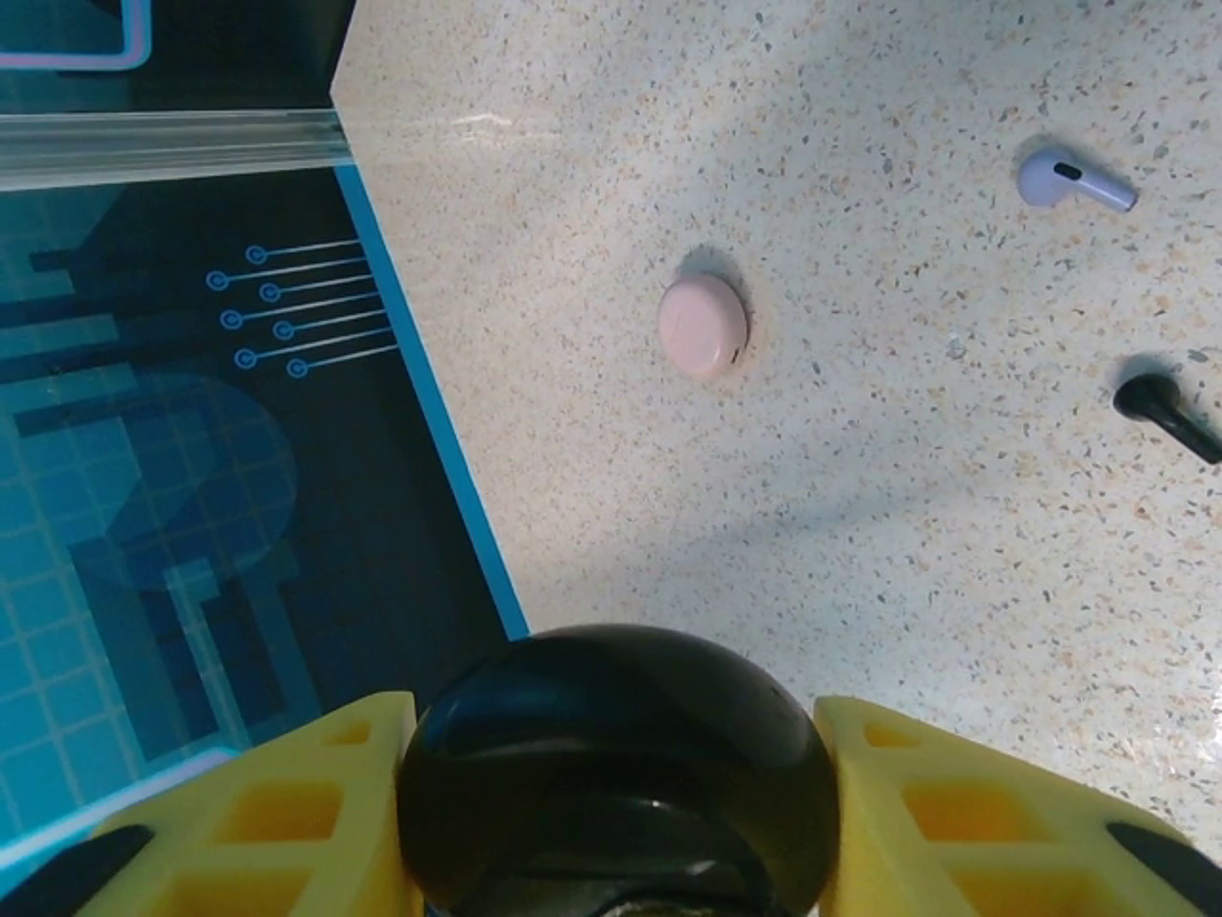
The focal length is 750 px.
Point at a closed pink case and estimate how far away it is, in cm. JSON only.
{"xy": [705, 321], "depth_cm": 34.2}
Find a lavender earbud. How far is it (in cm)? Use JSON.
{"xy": [1072, 178], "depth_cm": 21.4}
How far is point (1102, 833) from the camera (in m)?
0.06
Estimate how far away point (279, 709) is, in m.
0.61
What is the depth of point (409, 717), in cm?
8.7
